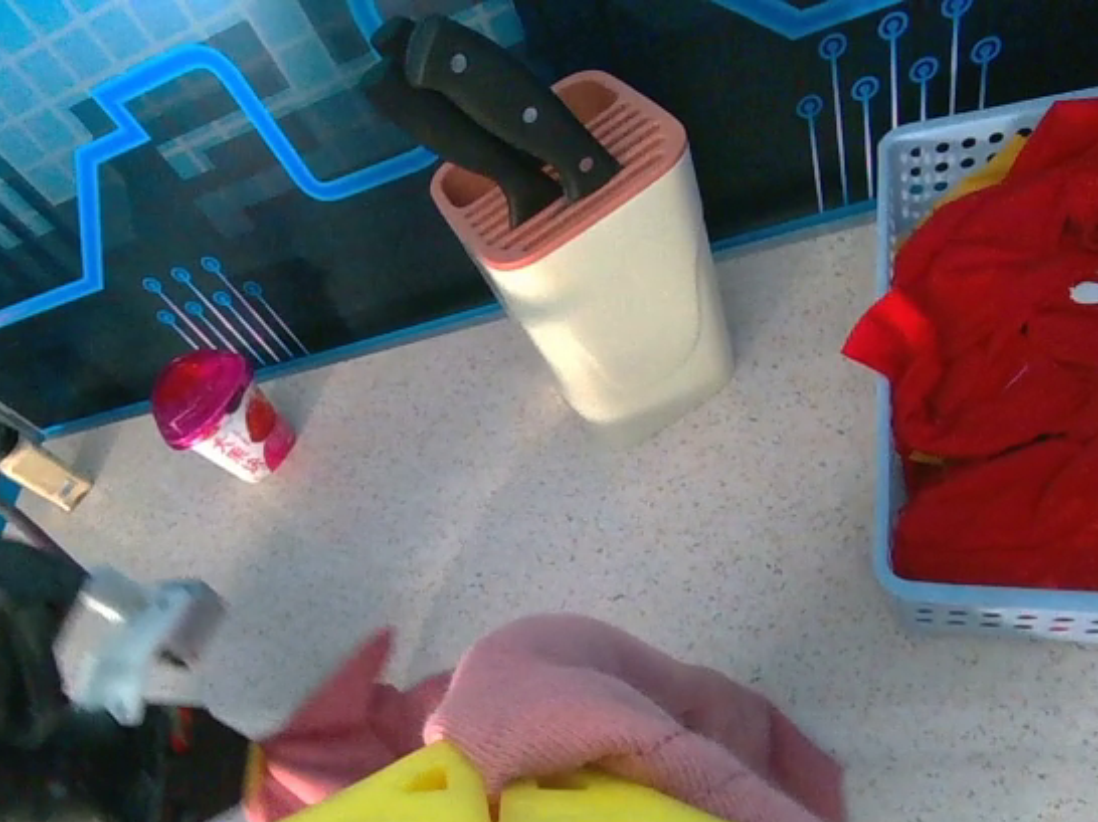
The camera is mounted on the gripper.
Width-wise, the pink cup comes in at 0.08 meters.
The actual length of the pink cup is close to 0.13 meters.
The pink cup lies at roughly 0.64 meters from the camera.
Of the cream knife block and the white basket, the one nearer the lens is the white basket.
